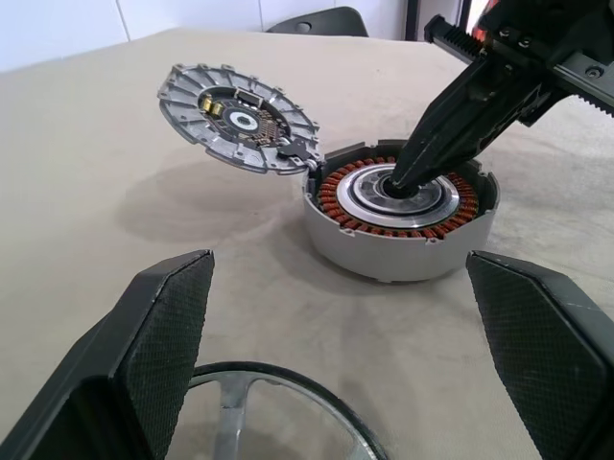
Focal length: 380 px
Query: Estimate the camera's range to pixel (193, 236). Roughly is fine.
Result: Around 0.20 metres.
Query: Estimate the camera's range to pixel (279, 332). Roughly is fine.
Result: Around 0.15 metres.
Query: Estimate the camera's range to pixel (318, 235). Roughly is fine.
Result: Around 0.17 metres.
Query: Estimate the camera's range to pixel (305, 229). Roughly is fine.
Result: Around 0.20 metres.
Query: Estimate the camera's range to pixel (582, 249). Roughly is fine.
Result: Around 0.18 metres.
